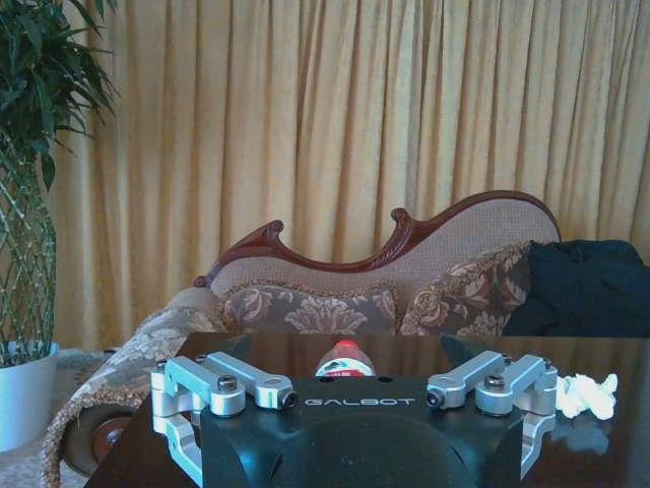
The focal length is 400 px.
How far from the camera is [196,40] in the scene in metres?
2.100

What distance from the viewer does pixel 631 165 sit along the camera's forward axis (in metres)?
2.480

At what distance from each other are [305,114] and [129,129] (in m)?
0.944

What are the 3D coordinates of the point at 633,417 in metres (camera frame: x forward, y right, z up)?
(0.422, 0.325, -0.179)

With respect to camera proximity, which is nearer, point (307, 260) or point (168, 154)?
point (307, 260)

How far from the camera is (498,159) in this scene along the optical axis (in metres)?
2.396

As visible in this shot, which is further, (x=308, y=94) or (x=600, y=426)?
(x=308, y=94)

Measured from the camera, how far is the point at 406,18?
2.188 m

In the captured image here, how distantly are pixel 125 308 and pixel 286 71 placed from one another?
5.180 feet

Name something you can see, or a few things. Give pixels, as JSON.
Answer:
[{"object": "red cap", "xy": [345, 344]}]

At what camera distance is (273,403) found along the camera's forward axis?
17.1 cm

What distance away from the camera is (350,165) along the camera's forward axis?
2294 mm

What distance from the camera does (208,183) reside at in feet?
7.250

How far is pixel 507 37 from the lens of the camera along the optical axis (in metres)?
2.302

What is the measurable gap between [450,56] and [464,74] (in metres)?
0.134

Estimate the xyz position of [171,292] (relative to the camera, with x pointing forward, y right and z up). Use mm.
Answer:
(2275, -886, -248)

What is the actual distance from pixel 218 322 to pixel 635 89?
2.763 metres

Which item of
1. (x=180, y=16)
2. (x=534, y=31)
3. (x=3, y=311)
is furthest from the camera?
(x=534, y=31)
